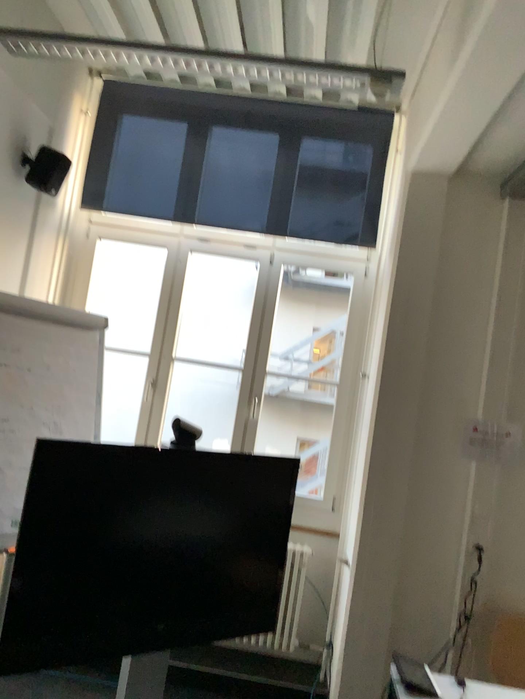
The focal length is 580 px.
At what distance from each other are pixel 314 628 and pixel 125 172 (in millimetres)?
3156

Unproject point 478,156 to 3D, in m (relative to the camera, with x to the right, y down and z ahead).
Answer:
(1.08, -0.93, 2.91)

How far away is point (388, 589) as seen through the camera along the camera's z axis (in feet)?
9.92

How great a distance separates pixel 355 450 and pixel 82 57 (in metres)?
2.47

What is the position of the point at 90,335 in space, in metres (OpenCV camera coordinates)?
(-0.84, -0.03, 2.85)

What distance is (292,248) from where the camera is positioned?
3.64m

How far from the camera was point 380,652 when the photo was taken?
3.01m

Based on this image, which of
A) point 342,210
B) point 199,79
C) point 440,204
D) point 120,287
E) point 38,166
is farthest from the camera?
point 120,287

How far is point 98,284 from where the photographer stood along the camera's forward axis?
4.61 meters

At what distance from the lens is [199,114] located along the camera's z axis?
152 inches

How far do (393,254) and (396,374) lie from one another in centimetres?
69

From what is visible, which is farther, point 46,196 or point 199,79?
point 46,196

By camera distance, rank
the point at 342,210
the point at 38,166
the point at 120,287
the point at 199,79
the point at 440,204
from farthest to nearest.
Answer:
1. the point at 120,287
2. the point at 342,210
3. the point at 440,204
4. the point at 38,166
5. the point at 199,79

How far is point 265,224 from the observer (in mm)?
3564

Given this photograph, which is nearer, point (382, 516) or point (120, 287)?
point (382, 516)

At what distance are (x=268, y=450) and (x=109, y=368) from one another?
1137mm

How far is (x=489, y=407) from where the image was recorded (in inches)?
121

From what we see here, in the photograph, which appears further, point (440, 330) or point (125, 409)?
point (125, 409)

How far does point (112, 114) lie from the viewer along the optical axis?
3957 millimetres

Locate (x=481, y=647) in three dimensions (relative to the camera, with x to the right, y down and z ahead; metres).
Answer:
(1.10, 1.53, 2.91)

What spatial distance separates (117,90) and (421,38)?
2.02 meters

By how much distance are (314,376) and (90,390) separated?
147cm

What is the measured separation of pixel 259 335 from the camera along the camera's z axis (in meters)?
3.73
